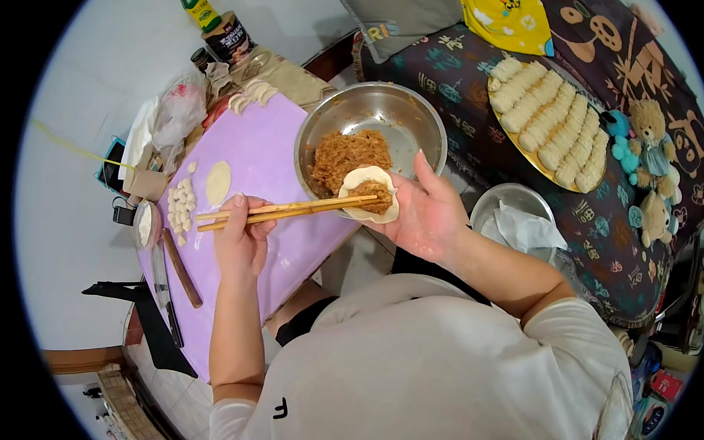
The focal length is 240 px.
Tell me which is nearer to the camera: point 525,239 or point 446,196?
point 446,196

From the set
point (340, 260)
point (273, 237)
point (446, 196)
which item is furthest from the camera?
point (340, 260)

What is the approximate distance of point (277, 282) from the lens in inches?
16.71

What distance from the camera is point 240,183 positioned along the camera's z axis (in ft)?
1.576

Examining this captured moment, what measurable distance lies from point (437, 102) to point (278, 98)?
17.46 inches

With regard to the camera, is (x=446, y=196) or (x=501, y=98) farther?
(x=501, y=98)

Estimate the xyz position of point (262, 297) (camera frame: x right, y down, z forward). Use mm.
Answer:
(-180, 155, 430)

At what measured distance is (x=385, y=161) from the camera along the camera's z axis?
0.398 m

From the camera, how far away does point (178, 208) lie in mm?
495

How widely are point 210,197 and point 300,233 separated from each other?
26.9cm

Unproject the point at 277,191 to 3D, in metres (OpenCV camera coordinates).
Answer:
(-0.152, -0.057, 0.463)

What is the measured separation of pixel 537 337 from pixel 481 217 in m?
0.529

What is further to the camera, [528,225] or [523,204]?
[523,204]

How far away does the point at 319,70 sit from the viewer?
100.1 cm

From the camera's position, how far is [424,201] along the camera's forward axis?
0.808 ft

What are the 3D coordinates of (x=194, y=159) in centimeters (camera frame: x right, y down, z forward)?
(-43.0, -16.0, 51.9)

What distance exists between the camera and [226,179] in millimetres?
489

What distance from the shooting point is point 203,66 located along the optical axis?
1.773 ft

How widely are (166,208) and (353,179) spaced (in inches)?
23.61

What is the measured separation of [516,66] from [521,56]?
0.129m

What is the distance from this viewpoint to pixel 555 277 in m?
0.224

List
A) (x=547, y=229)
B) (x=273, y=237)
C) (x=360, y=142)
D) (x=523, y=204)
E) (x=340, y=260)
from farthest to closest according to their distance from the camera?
(x=340, y=260) > (x=523, y=204) > (x=547, y=229) > (x=273, y=237) > (x=360, y=142)

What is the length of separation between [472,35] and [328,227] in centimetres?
78.2
